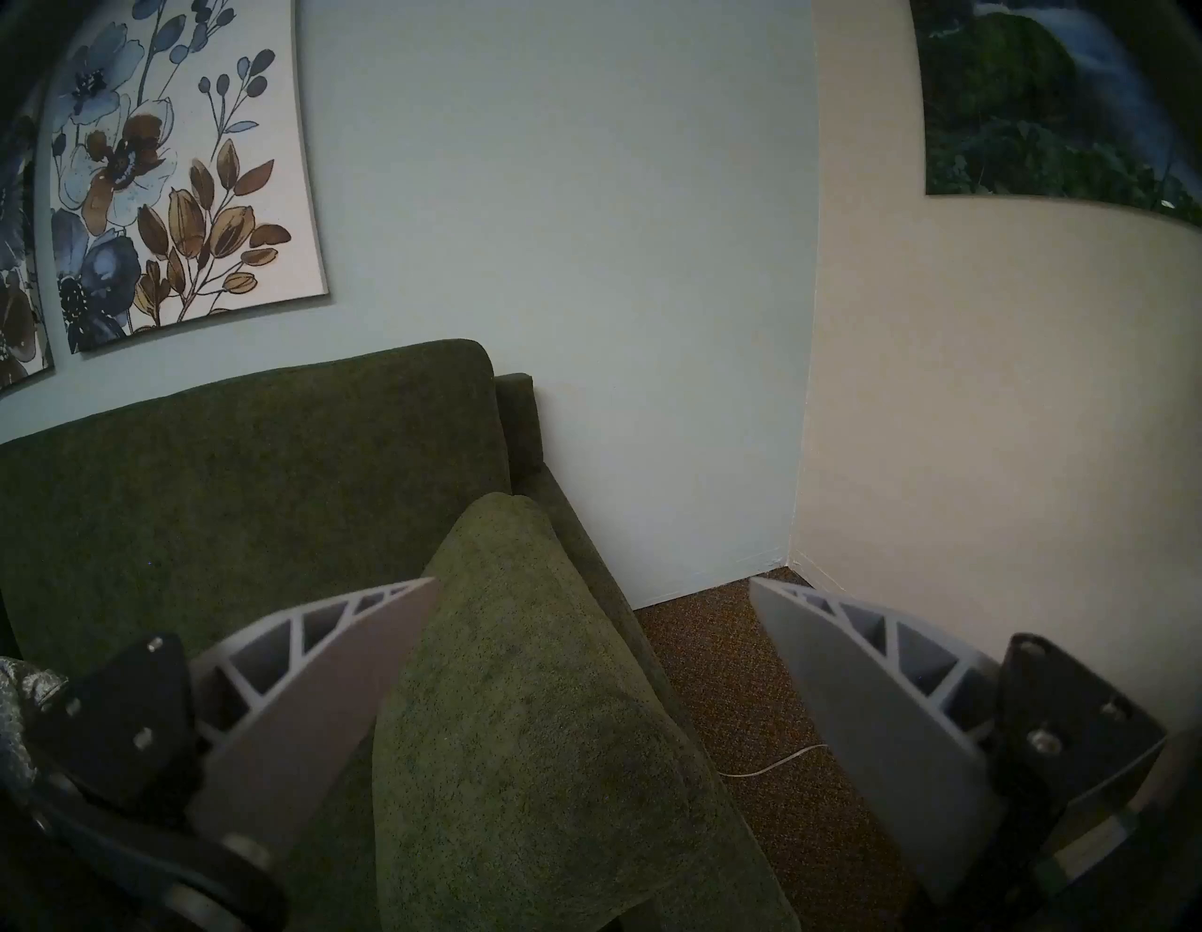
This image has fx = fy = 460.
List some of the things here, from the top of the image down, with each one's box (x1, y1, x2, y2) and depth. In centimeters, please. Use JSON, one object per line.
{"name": "green sofa", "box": [0, 341, 798, 932], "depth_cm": 26.2}
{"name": "green throw pillow", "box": [373, 493, 717, 932], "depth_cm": 25.8}

